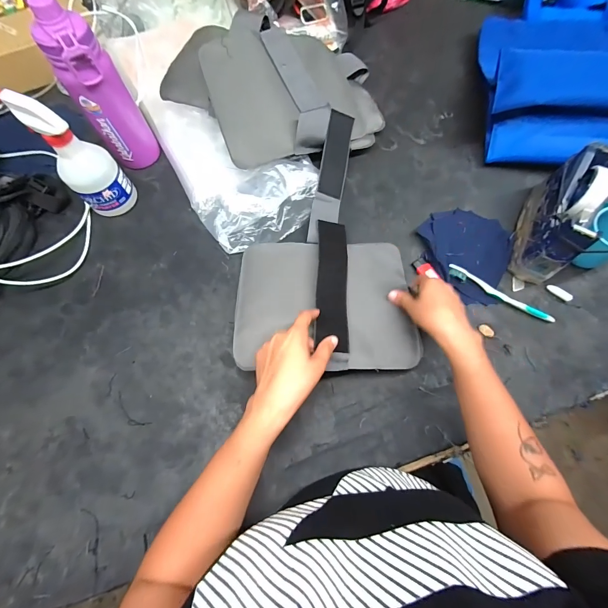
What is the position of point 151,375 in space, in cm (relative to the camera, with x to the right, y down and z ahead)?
(-22.4, 10.3, 45.4)

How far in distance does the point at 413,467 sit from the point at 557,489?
161mm

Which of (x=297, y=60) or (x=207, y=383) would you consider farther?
(x=297, y=60)

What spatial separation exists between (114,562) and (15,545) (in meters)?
0.126

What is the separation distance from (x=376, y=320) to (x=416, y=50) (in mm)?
651

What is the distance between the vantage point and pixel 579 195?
437mm

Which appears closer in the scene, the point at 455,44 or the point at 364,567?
the point at 364,567

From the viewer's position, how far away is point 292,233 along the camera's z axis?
527 mm

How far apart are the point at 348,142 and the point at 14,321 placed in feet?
2.043

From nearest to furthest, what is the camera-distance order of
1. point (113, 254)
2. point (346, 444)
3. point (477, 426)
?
1. point (477, 426)
2. point (346, 444)
3. point (113, 254)

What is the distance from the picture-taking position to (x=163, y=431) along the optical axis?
43.3cm

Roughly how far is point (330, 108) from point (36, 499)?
0.720 meters

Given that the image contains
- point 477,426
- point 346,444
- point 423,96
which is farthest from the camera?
point 423,96

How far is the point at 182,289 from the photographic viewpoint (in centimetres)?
50.2

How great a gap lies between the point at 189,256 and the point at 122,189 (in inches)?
6.06

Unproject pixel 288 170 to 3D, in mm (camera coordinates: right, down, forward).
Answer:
(-26, -242, 538)

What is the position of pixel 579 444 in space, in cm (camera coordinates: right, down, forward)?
(105.4, 53.1, 114.5)

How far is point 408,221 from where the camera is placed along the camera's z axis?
0.537 meters

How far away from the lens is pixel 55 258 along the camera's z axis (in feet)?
1.678

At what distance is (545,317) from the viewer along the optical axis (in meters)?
0.469

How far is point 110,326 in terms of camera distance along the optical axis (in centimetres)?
48.3

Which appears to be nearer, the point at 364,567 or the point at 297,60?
the point at 364,567

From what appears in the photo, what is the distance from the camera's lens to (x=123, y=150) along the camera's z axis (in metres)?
0.529
